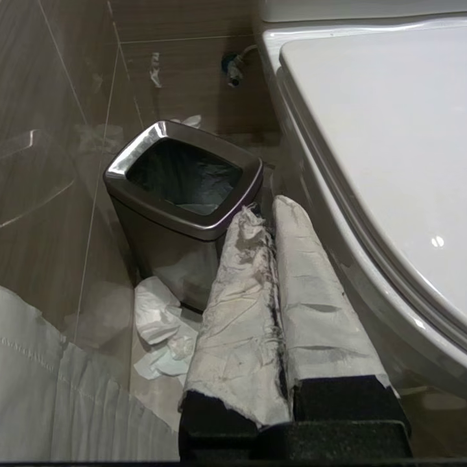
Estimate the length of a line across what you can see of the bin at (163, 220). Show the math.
Actual span ≈ 27.9 cm
Endpoints: (140, 272), (204, 131)
Span in the image = √((204 - 140)² + (272 - 131)²) = 155 px
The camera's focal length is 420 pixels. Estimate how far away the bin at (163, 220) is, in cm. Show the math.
Distance = focal length · actual span / span in the image = 420 · 27.9 / 155 = 75.6 cm
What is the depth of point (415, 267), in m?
0.360
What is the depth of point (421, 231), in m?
0.379
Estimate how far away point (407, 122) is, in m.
0.453
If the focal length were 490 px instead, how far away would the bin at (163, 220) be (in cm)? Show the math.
Distance = focal length · actual span / span in the image = 490 · 27.9 / 155 = 88.2 cm
